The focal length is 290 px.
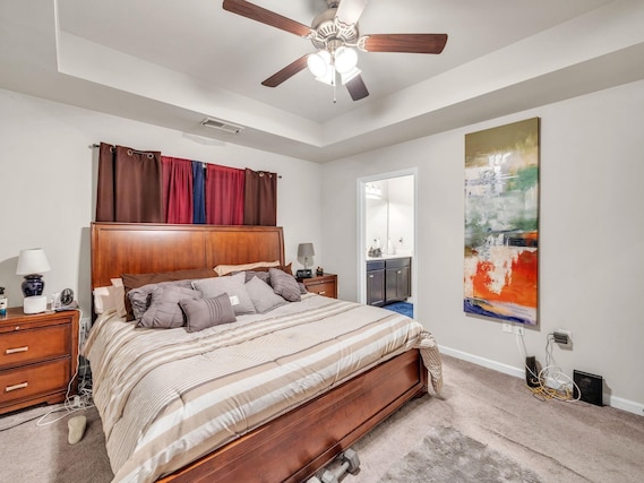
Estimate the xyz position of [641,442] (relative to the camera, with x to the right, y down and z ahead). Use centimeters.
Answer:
(210, 133, 197)

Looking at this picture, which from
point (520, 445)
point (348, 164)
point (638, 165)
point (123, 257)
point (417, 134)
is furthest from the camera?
point (348, 164)

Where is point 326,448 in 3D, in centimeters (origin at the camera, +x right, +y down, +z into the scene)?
(2, 118, 169)

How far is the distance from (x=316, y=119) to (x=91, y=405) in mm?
3738

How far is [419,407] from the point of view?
2344mm

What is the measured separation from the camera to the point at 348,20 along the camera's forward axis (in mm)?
1681

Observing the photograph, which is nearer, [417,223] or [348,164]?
[417,223]

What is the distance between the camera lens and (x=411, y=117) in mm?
3026

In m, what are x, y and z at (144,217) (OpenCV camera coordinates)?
(-1.89, -0.25, 3.10)

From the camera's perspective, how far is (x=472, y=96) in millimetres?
2599

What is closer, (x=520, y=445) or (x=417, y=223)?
(x=520, y=445)

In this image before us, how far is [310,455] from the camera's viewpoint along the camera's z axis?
1.61m

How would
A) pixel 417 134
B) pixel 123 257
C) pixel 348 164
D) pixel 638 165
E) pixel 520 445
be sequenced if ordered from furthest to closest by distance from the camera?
pixel 348 164
pixel 417 134
pixel 123 257
pixel 638 165
pixel 520 445

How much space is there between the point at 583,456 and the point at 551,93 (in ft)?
8.79

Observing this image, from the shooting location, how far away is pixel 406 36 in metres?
1.77

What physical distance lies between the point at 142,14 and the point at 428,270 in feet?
11.6

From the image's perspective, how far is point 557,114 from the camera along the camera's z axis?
8.72ft

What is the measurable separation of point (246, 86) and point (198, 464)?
3.10 metres

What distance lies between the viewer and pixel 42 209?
262 centimetres

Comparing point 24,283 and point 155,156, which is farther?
point 155,156

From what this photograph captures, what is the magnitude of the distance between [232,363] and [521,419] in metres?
2.18

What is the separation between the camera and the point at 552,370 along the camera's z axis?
8.80ft

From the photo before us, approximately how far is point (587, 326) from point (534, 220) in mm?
988
